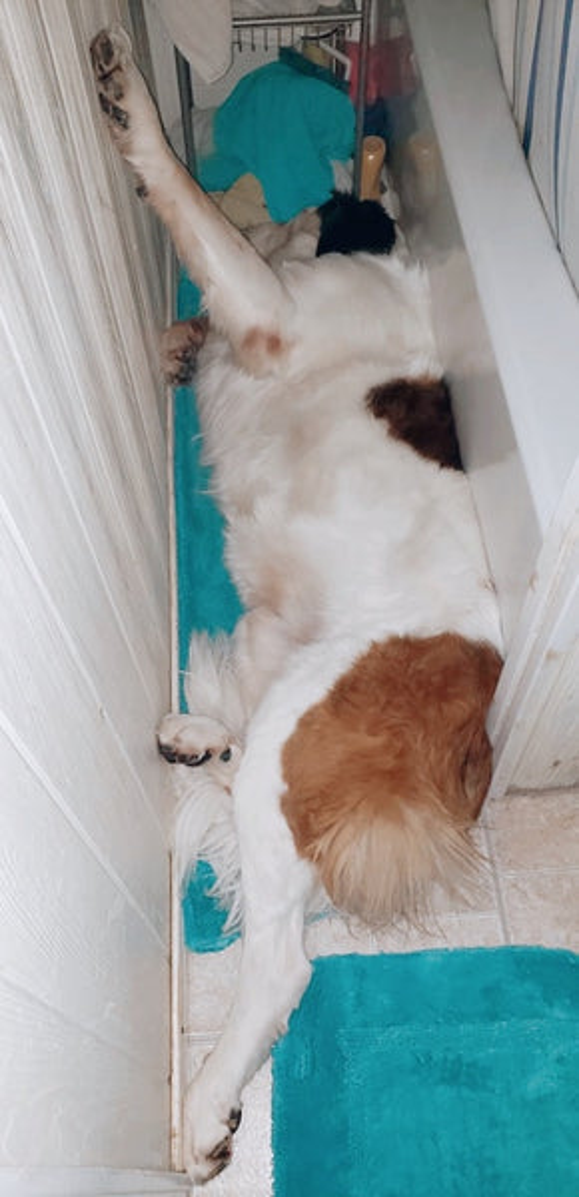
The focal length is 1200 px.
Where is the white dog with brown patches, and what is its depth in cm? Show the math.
Pixel: (324, 597)
Endpoints: (116, 30), (228, 1156)
Size in pixels = √((228 − 116)² + (1156 − 30)²) = 1132 px
True size ≈ 142.2 cm
Depth = focal length × true size / size in pixels = 1200 × 142.2 / 1132 = 150.7 cm
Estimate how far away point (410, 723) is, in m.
1.399
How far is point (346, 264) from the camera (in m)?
1.745
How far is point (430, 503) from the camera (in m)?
1.524
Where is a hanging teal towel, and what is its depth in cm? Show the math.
Pixel: (282, 138)
Endpoints: (210, 190), (342, 92)
Size in pixels = √((342 − 210)² + (190 − 92)²) = 164 px
True size ≈ 29.7 cm
Depth = focal length × true size / size in pixels = 1200 × 29.7 / 164 = 217.3 cm
